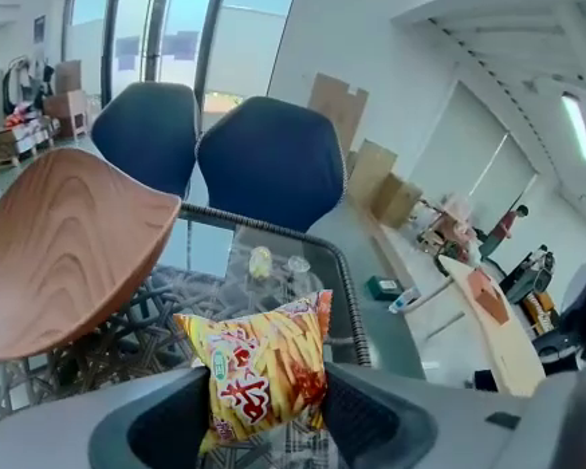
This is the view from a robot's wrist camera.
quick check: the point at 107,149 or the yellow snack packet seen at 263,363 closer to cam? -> yellow snack packet seen at 263,363
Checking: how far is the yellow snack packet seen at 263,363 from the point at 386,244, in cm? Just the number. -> 261.3
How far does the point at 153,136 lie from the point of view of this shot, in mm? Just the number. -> 596
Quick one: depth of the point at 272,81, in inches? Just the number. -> 93.8
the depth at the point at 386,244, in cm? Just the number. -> 241.6
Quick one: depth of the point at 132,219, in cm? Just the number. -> 17.6
